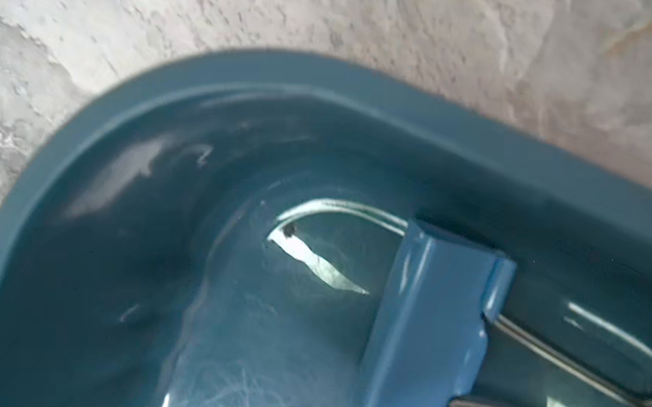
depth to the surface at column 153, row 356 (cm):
14.2
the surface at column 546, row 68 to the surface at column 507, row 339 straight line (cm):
6.3
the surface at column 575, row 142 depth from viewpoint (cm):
12.2
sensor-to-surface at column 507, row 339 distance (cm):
12.4
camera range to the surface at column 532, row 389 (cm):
12.3
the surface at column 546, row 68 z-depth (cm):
12.3
